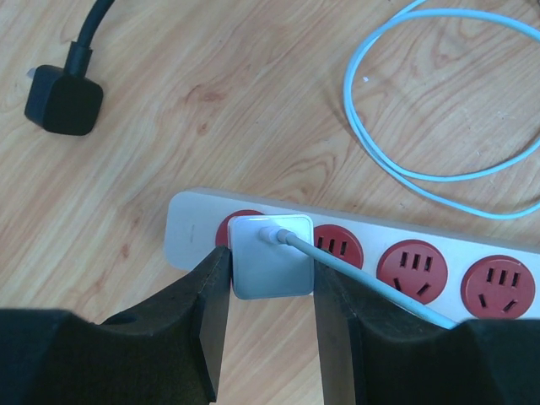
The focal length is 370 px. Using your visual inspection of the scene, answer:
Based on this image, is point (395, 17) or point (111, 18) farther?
point (111, 18)

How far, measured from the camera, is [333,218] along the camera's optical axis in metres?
0.195

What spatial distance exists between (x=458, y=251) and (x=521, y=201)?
0.192 feet

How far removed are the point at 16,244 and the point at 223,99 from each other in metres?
0.175

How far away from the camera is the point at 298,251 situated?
0.459 ft

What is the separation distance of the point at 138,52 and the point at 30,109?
70mm

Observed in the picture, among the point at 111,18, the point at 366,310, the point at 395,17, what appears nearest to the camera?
the point at 366,310

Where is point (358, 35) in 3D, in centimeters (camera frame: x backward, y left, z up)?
(-21.0, -5.1, 9.6)

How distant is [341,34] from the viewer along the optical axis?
0.692 feet

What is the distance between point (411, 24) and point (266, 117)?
0.322 ft

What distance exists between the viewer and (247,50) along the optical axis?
218 millimetres

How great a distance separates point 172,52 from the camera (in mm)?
224

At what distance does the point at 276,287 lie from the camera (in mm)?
140

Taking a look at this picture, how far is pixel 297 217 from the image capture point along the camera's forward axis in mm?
141

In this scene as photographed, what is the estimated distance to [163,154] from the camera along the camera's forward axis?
23.2cm

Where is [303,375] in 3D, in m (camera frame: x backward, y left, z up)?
(-0.237, -0.022, -0.114)

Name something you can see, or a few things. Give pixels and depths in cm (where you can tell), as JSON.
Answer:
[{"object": "power strip", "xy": [452, 249], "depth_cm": 18.9}, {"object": "white plug", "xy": [271, 253], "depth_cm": 13.9}, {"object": "white cable", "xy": [452, 177]}, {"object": "black plug", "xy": [64, 99], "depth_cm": 20.7}]

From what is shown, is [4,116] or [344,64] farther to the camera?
[4,116]
